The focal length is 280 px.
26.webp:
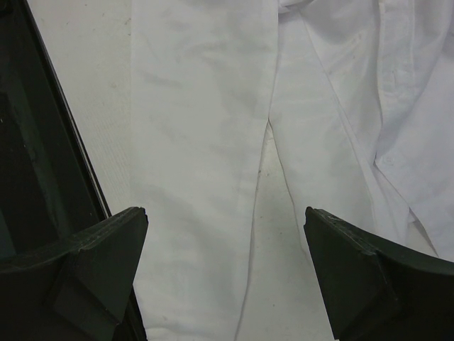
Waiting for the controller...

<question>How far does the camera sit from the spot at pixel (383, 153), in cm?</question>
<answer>About 28.4 cm.</answer>
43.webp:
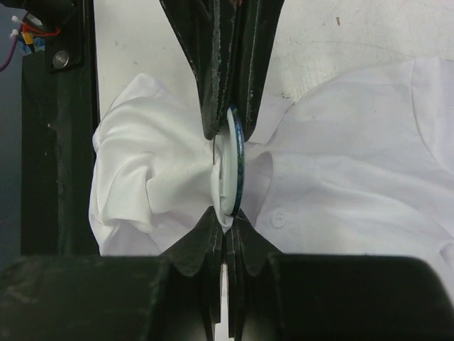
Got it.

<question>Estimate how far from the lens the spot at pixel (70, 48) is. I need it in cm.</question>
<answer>About 43.3 cm.</answer>
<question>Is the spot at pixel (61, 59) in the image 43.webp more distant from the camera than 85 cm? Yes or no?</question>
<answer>No.</answer>
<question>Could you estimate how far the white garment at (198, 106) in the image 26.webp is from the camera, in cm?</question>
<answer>About 32.2 cm.</answer>
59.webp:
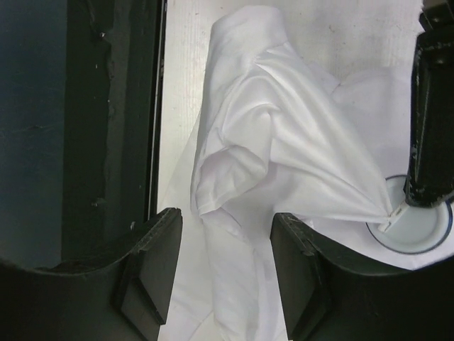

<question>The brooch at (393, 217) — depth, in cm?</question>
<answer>About 15.5 cm.</answer>
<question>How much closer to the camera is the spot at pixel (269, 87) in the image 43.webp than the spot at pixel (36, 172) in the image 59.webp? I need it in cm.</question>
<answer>8.2 cm.</answer>
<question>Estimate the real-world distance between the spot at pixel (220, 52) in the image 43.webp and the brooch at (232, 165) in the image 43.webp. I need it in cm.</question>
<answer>About 3.7 cm.</answer>
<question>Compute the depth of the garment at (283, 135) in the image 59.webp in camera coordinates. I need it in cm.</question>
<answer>About 17.5 cm.</answer>
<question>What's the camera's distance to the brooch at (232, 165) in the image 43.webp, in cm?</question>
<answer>About 9.9 cm.</answer>
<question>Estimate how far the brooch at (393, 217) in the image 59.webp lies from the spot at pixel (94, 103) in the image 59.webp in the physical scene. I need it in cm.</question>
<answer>About 38.9 cm.</answer>
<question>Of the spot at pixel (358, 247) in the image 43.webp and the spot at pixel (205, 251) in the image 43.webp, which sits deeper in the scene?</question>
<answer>The spot at pixel (358, 247) in the image 43.webp.</answer>
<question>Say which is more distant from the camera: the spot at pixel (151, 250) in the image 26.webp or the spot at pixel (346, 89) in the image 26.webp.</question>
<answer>The spot at pixel (151, 250) in the image 26.webp.</answer>
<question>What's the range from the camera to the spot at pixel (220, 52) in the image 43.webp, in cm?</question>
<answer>About 8.4 cm.</answer>
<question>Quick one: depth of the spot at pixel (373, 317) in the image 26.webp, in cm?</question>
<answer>About 8.5 cm.</answer>
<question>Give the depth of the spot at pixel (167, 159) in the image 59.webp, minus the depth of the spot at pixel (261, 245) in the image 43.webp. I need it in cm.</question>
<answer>30.0 cm.</answer>
